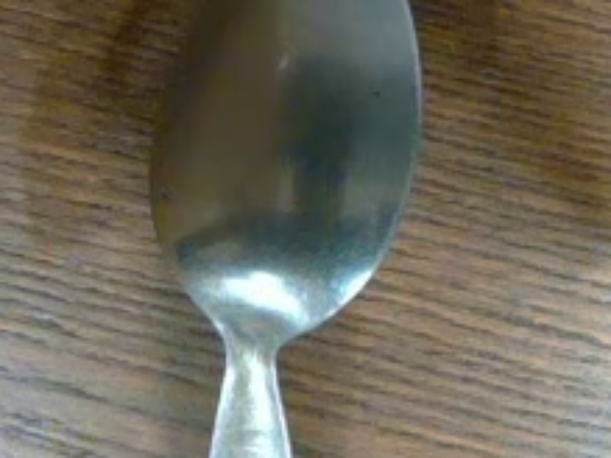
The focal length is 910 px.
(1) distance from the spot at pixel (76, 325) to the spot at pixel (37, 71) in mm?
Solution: 35 mm
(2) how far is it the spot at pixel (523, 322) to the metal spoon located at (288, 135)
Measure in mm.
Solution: 44 mm
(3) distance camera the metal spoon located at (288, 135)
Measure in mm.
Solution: 90 mm
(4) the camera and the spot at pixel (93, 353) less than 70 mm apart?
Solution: nope
